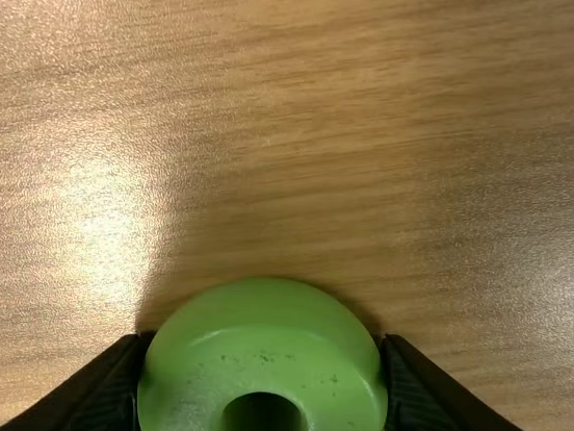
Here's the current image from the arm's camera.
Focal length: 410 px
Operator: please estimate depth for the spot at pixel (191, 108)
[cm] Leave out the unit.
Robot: 8
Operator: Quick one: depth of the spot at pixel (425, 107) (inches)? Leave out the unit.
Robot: 3
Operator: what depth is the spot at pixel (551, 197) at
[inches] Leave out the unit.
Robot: 4
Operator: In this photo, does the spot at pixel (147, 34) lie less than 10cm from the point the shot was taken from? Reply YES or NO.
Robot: YES
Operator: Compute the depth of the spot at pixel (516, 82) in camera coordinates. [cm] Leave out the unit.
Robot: 8
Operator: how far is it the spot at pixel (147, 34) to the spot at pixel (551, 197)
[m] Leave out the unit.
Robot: 0.09
